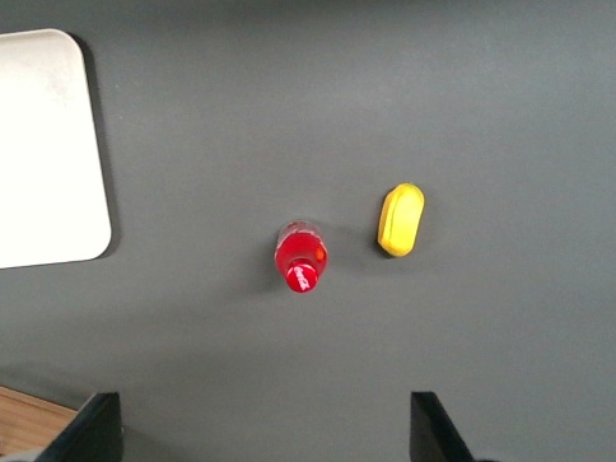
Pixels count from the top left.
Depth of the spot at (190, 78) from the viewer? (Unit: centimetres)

It's 55.7 centimetres away.

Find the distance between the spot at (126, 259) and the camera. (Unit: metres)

Looks like 0.585 metres.

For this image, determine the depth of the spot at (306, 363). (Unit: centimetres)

61.4 centimetres from the camera.

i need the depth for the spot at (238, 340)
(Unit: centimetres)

Depth: 60.6 centimetres.

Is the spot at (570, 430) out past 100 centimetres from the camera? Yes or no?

no

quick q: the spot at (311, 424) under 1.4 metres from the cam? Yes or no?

yes

